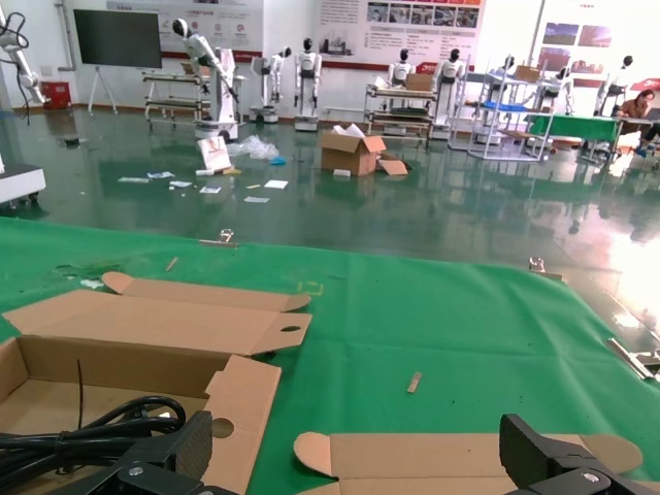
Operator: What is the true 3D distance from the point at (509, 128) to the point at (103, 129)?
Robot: roughly 5.61 m
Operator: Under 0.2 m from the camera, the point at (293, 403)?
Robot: no
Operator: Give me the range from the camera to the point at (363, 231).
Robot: Looks like 3.04 m.
